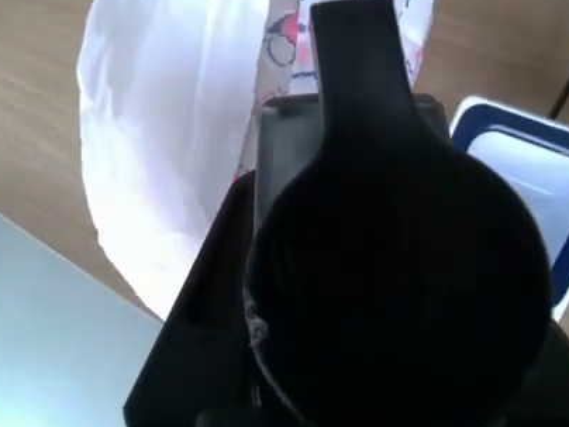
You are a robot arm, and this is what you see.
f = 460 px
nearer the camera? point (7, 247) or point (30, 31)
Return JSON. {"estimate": "point (30, 31)"}
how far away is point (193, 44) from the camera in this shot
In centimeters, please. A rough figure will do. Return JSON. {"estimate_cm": 36}
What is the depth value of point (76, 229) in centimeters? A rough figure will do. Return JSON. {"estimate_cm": 42}
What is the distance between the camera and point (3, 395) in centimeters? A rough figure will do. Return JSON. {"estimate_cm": 144}
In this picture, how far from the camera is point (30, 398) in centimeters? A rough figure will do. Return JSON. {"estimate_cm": 140}
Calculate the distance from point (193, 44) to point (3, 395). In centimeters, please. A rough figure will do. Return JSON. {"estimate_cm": 152}
